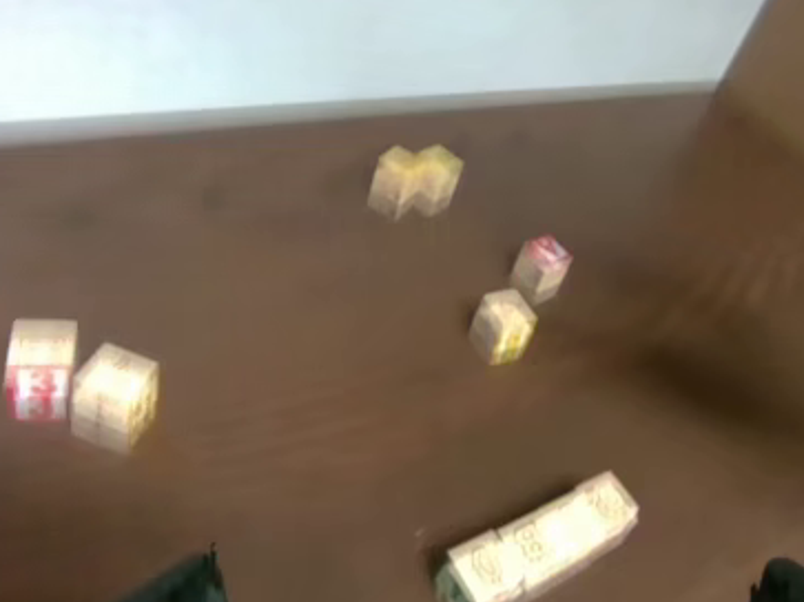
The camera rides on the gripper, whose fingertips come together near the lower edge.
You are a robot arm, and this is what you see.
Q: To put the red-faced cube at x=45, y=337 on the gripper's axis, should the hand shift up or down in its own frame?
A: down
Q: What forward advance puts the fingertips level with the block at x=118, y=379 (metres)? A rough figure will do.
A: 0.25 metres
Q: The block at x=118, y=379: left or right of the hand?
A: left
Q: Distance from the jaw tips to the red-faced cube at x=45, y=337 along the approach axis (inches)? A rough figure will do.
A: 10 inches
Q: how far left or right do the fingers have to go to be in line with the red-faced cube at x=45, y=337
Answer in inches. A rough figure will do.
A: 9 inches to the left
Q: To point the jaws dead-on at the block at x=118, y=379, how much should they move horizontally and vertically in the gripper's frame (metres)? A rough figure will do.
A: 0.19 metres to the left; 0.11 metres down
